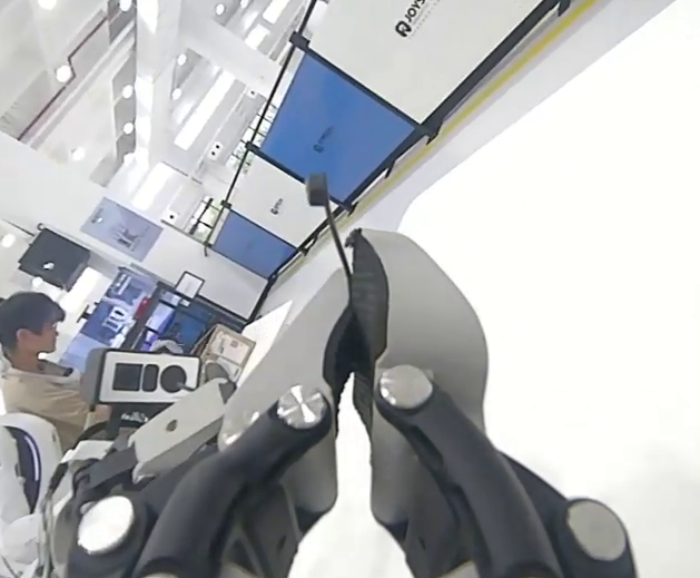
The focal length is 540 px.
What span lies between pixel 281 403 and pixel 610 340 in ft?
0.819

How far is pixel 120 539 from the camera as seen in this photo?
0.222ft

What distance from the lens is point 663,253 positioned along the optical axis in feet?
0.894

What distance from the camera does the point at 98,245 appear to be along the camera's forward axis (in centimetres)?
478.4

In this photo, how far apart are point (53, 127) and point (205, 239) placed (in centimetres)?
224.1

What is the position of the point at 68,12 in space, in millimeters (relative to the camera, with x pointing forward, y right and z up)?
(5209, -2914, 2926)

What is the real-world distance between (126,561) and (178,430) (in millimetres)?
159

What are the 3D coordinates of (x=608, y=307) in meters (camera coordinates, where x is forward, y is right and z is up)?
(0.290, 0.154, -0.009)

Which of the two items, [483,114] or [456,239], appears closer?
[456,239]

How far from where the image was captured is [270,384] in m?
0.092

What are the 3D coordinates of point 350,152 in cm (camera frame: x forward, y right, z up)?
(372.3, 4.3, 104.7)

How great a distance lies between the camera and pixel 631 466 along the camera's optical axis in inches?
8.96

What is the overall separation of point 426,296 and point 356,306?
0.016 metres

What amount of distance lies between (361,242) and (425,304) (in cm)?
2.3

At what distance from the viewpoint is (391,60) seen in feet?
9.478

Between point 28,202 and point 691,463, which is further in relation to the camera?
point 28,202

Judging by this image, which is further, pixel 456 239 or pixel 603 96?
pixel 456 239

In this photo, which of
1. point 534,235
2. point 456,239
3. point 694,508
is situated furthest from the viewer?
point 456,239

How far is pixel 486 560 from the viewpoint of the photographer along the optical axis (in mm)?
63

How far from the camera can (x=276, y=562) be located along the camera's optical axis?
0.084m

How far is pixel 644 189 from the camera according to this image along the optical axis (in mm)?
311

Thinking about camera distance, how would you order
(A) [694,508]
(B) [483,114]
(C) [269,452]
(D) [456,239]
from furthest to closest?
(B) [483,114] > (D) [456,239] > (A) [694,508] > (C) [269,452]

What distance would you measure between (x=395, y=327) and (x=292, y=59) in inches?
139.16
